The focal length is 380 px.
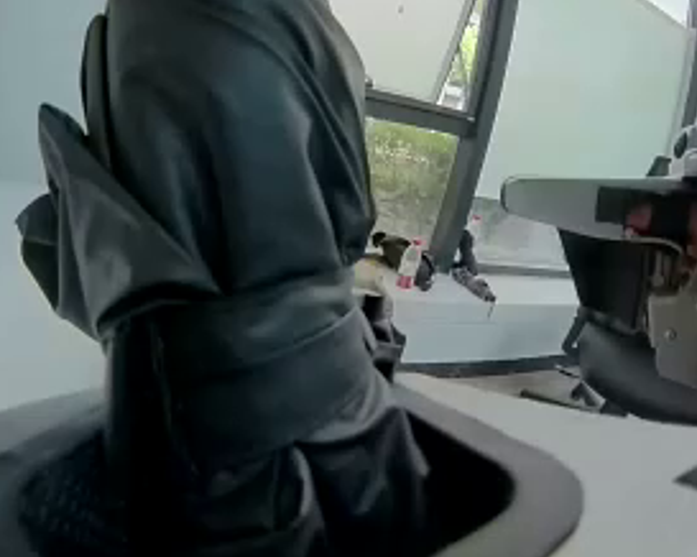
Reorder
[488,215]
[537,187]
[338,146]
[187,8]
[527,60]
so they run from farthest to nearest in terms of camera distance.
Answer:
1. [488,215]
2. [527,60]
3. [537,187]
4. [338,146]
5. [187,8]

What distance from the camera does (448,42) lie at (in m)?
1.500

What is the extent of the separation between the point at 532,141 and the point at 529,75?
0.311m

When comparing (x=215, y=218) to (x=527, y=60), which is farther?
(x=527, y=60)

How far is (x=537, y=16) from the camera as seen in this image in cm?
148.6

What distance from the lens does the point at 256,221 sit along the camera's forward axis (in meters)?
0.077

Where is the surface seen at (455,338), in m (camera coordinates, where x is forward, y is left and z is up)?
(1.706, -0.457, -0.259)

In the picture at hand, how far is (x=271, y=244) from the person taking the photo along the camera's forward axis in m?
0.080

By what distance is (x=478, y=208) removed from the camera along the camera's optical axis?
1827 millimetres

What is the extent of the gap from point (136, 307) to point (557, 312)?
210.5 centimetres

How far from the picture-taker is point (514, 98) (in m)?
1.623

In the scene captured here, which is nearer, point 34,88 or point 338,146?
point 338,146

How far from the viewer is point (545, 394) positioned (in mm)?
1880

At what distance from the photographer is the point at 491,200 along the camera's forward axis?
1841 mm

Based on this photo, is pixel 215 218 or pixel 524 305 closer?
pixel 215 218

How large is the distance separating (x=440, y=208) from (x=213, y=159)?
1856mm

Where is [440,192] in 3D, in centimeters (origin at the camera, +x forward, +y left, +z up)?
(181.9, -44.2, 39.2)

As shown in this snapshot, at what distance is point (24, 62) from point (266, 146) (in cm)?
125.3

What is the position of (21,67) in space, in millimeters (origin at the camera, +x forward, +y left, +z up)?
(739, 929, 581)

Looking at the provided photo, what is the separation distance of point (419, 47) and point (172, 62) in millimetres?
1728

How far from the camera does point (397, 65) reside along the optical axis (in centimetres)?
148.9

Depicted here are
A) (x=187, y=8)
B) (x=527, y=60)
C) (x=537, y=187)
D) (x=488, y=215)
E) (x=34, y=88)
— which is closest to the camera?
(x=187, y=8)

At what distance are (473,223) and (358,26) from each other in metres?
1.039
